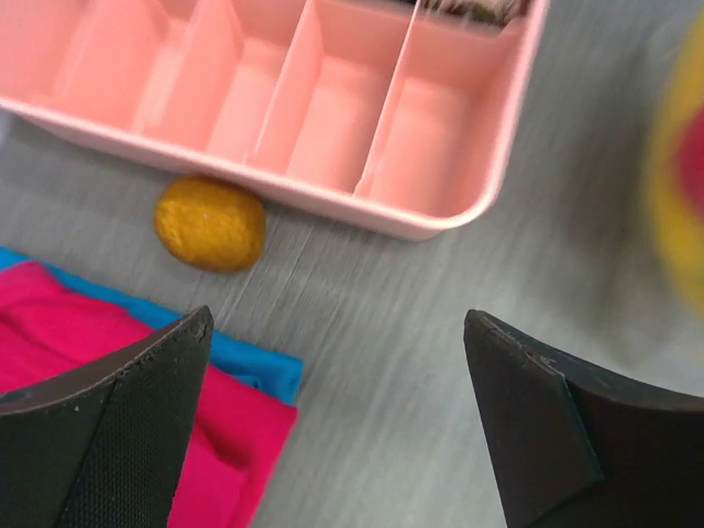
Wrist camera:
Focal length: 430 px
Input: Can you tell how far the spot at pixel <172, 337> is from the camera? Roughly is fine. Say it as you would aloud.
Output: twelve centimetres
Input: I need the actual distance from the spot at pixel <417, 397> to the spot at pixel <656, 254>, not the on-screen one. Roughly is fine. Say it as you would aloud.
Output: eighteen centimetres
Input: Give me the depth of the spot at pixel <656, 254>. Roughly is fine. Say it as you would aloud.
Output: twenty-eight centimetres
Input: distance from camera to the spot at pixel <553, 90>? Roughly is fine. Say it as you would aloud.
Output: thirty centimetres
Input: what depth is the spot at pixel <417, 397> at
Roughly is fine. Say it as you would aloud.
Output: twenty-eight centimetres
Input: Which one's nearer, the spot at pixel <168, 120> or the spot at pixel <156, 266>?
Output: the spot at pixel <168, 120>
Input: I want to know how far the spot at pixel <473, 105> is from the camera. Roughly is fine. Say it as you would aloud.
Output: twenty-nine centimetres
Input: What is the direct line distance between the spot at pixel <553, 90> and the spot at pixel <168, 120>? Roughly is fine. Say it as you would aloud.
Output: twenty-six centimetres
